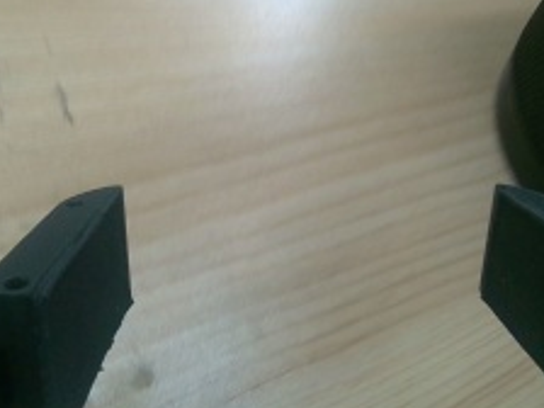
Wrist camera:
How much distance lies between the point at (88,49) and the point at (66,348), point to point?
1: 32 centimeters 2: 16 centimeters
2
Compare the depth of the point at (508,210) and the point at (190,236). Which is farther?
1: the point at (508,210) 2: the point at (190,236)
2
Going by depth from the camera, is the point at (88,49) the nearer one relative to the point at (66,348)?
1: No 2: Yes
1
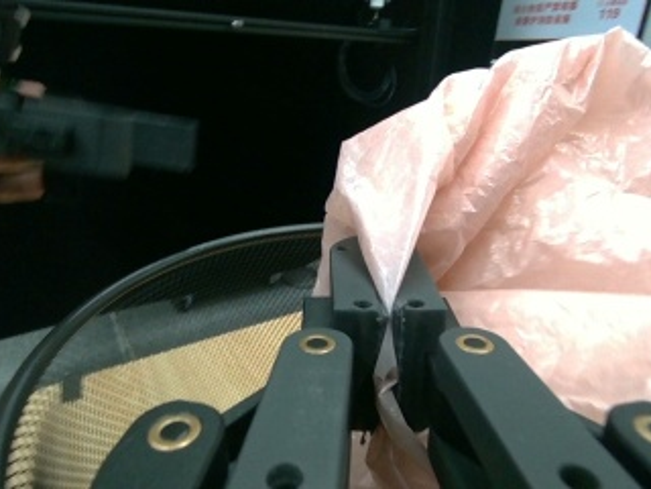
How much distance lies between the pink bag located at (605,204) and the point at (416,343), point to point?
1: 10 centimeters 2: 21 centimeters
1
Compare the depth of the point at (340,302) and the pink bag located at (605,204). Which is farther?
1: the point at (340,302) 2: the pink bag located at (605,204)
2
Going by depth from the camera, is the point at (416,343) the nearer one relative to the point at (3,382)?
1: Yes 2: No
1
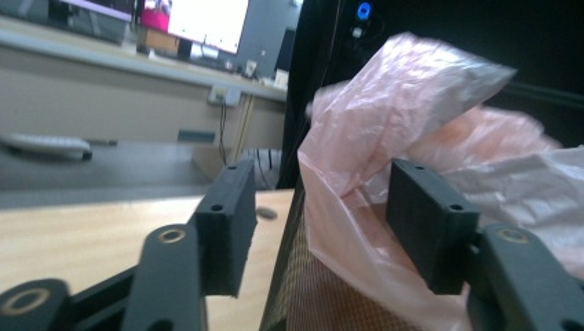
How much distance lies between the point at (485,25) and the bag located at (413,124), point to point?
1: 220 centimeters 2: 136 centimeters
2
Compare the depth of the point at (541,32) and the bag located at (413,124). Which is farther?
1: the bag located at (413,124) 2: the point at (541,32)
2
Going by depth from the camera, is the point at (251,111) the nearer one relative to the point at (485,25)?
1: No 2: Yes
1
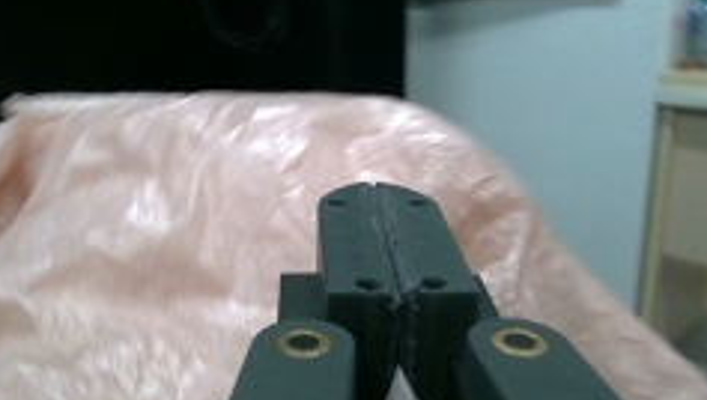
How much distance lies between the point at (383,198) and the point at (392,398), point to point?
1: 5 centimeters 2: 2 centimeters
1
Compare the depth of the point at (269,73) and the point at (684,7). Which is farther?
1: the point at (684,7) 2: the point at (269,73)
2
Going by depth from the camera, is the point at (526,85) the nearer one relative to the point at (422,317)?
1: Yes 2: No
2
